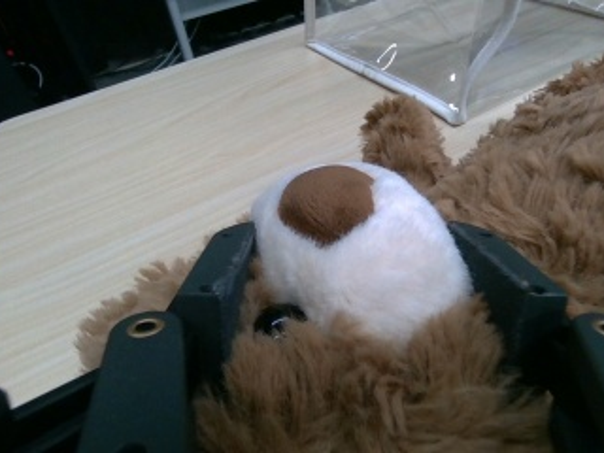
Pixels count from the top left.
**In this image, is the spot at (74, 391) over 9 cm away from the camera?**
no

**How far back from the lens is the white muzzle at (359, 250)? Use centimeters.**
The distance between the lens and the white muzzle at (359, 250) is 8.5 cm.

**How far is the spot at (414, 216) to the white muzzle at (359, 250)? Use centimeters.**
The white muzzle at (359, 250) lies at a distance from the spot at (414, 216) of about 1.6 cm.

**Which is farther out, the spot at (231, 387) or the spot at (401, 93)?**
Depth comparison of the spot at (231, 387) and the spot at (401, 93): the farther is the spot at (401, 93).

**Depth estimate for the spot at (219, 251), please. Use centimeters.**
The spot at (219, 251) has a depth from the camera of 9.1 cm.

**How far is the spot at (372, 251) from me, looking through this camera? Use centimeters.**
Measured from the camera, the spot at (372, 251) is 8.5 cm away.

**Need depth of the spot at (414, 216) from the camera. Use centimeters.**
The camera sees the spot at (414, 216) at a depth of 9.1 cm.

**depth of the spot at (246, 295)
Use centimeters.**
In this image, the depth of the spot at (246, 295) is roughly 9.1 cm.

